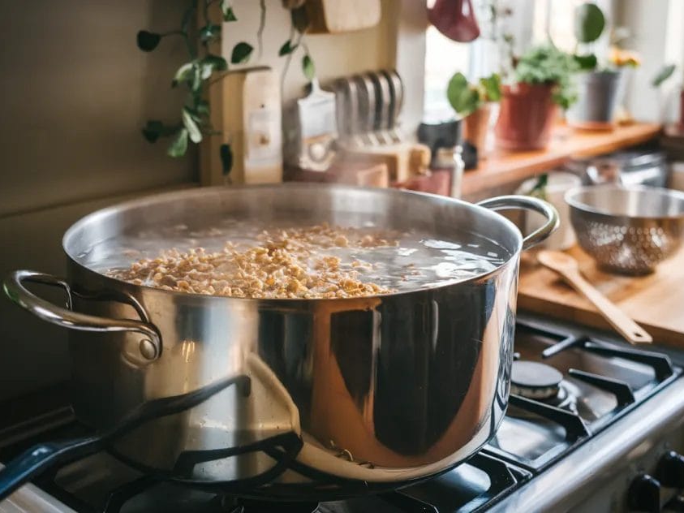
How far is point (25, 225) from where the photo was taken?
128 cm

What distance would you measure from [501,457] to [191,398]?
0.47 m

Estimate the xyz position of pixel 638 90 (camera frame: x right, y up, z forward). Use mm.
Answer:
(927, 520, 2823)

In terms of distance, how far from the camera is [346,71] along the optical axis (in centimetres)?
171

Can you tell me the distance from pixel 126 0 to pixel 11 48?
20cm

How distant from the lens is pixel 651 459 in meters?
1.34

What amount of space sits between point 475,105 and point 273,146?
0.66 m

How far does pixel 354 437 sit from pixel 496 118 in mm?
1611

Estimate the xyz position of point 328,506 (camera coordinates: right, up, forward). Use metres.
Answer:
(-0.02, -0.30, 1.07)

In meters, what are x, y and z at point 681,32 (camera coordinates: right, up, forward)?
(1.06, 0.70, 2.81)

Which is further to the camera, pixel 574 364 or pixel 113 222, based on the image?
pixel 574 364

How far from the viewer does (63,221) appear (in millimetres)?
1320

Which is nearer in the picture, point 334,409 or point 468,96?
point 334,409

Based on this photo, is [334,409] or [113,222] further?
[113,222]

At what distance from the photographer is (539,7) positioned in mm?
2525

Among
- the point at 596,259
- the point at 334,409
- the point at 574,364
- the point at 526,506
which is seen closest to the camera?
the point at 334,409

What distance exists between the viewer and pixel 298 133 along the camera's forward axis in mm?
1597

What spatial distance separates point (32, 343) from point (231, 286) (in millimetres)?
469

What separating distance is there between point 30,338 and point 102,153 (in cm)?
30

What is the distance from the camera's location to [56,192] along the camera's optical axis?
1319mm

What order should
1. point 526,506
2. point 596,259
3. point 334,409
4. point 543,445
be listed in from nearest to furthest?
point 334,409 → point 526,506 → point 543,445 → point 596,259

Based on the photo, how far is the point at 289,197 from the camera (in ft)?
4.42

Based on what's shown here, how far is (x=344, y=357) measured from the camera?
85cm
